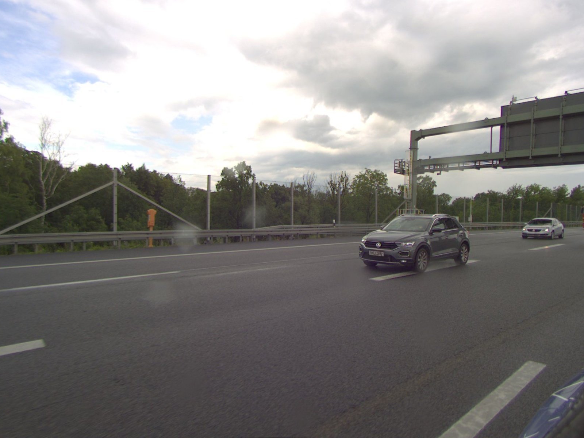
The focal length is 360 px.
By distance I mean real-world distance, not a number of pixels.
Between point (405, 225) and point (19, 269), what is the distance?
37.7ft

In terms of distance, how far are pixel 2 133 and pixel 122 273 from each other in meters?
45.2

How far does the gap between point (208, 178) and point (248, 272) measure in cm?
1635

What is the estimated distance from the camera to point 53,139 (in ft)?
148

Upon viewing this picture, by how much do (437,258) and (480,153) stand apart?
28184 mm

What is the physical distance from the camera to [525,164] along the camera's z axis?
33572mm

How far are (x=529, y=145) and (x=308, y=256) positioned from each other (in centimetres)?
2897

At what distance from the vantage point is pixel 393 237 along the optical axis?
33.1 feet

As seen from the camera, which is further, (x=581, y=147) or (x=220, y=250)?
(x=581, y=147)

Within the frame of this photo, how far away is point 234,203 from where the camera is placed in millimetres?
60407

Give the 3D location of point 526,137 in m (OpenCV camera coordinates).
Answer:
(20.23, -6.78, 32.51)

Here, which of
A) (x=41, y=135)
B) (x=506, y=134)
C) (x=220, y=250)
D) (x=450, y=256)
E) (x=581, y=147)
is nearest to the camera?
(x=450, y=256)

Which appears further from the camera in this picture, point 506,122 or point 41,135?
point 41,135

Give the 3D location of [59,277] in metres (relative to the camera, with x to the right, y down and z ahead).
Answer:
(-5.36, 1.31, 8.10)

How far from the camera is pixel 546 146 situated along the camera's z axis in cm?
3080

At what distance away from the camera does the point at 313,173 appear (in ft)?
199

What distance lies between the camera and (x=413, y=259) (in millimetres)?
9793

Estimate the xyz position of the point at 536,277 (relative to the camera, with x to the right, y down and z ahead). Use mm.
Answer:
(5737, 1338, 8894)

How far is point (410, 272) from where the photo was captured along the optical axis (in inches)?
375

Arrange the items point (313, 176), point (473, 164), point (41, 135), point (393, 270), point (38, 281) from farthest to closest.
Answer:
point (313, 176) → point (41, 135) → point (473, 164) → point (393, 270) → point (38, 281)

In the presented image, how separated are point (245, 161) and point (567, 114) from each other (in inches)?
1733

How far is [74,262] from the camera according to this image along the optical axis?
425 inches

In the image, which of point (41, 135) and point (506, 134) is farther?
point (41, 135)
